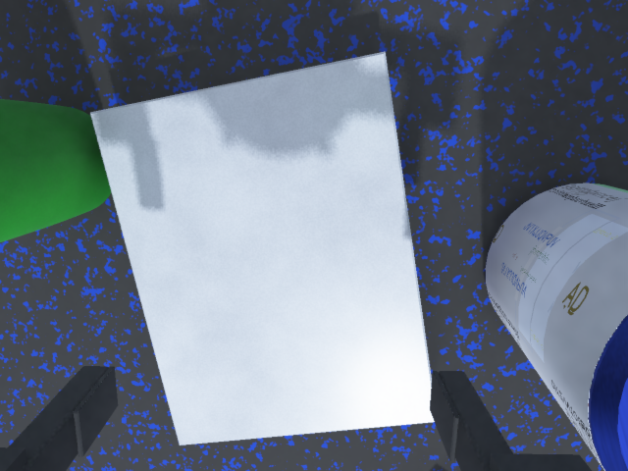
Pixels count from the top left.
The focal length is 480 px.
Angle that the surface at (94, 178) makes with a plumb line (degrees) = 2
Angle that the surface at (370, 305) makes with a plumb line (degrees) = 90
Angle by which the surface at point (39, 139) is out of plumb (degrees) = 1
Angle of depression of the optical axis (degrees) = 76
